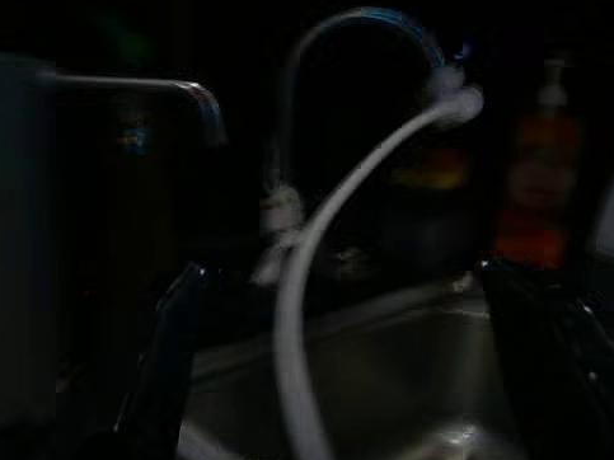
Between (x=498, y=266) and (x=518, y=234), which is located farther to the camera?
(x=518, y=234)

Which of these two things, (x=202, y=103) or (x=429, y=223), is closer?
(x=202, y=103)

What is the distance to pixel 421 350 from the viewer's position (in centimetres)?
59.6

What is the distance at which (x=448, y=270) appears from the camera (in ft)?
2.162

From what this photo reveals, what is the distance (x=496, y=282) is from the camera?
9.5cm

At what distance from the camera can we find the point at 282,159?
510 millimetres

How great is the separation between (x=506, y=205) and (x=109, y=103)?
51.1 centimetres

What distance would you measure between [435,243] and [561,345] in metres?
0.612

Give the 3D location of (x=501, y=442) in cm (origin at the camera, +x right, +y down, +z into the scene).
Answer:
(22.8, 24.9, 61.3)

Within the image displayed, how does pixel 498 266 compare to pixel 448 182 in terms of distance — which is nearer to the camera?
pixel 498 266

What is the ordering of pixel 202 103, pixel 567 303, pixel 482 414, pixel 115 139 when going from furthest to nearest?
pixel 482 414 → pixel 115 139 → pixel 202 103 → pixel 567 303

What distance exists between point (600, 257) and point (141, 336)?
2.530ft

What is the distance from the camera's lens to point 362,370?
0.548m

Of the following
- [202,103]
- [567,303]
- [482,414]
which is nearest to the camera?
[567,303]

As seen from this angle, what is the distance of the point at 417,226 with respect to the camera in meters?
0.662

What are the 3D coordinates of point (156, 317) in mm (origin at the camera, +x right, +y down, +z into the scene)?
(-23, 13, 78)

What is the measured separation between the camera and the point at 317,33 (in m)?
0.467

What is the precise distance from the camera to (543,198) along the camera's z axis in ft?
2.195

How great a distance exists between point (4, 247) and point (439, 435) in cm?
51.3

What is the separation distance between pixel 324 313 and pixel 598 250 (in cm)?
46.1

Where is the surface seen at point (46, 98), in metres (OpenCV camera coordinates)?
(-0.158, -0.080, 0.308)

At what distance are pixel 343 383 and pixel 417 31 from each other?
35.9 centimetres

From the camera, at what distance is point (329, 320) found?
20.79 inches
